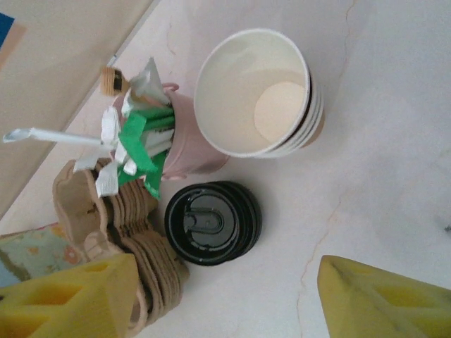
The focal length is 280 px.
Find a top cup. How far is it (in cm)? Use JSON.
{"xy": [252, 95], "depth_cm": 27.3}
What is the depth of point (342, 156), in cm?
28.5
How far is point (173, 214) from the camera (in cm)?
30.6
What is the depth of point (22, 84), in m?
0.43
